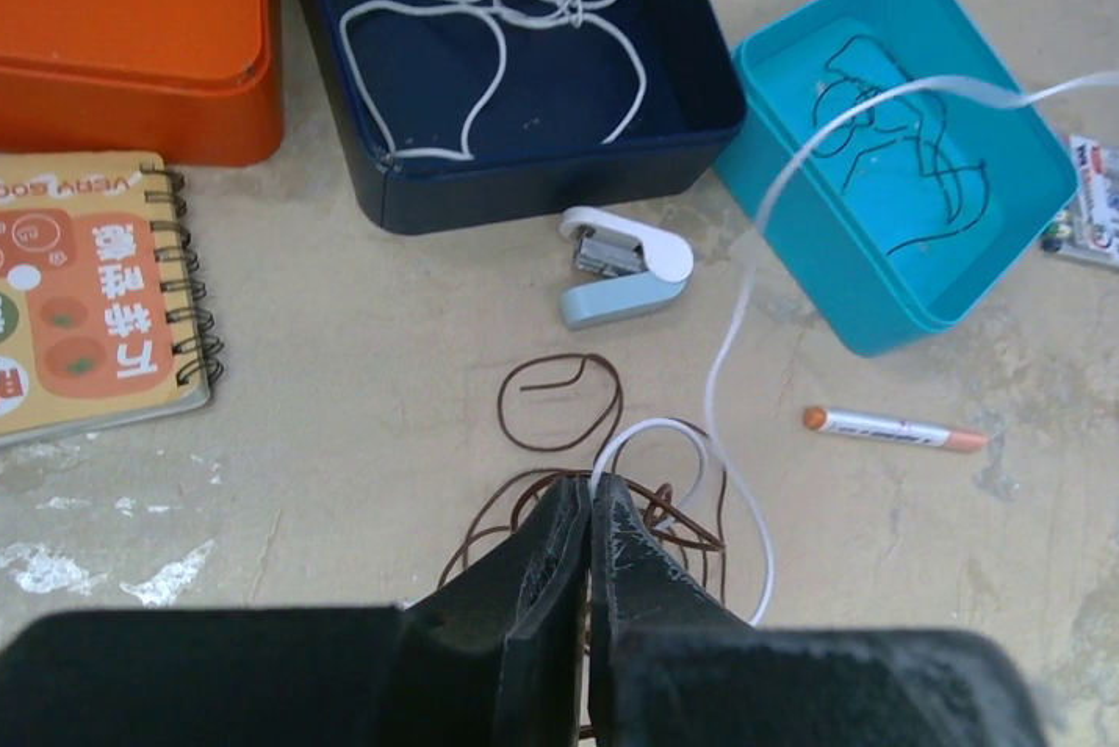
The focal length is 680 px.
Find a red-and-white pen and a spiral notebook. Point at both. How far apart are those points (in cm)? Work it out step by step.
Red-and-white pen: pixel (895, 428), depth ≈ 37.5 cm
Spiral notebook: pixel (72, 295), depth ≈ 24.8 cm
Gap across the image ≈ 36.1 cm
Depth gap = 37.5 − 24.8 = 12.7 cm
Straight-line distance = √(gap across the image² + depth gap²) = √(36.1² + 12.7²) = 38.3 cm
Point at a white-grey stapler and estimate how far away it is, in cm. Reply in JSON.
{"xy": [623, 265], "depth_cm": 32.6}
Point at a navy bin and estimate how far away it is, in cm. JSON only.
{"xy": [503, 193], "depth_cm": 30.0}
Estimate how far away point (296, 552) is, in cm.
26.5
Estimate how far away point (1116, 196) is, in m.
0.501
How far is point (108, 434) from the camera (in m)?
0.252
